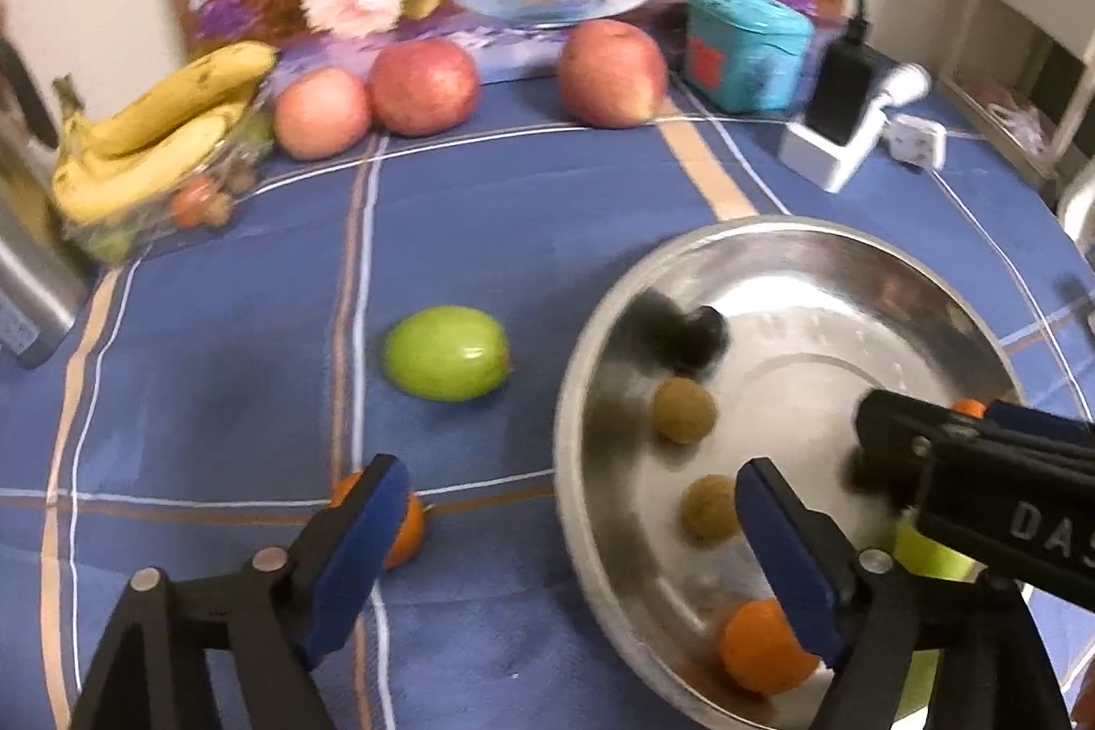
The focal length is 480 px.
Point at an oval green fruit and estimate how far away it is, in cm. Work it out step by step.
Position in the image: (447, 354)
Opposite edges: (446, 306), (446, 401)
Apparent size = 401 - 306 = 95 px
True size: about 3.7 cm
Distance = focal length * true size / apparent size = 480 * 3.7 / 95 = 18.7 cm
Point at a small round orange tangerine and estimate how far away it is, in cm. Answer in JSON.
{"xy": [762, 656], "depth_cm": 11.6}
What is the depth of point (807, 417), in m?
0.192
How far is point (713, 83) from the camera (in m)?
0.322
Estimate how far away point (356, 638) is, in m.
0.140
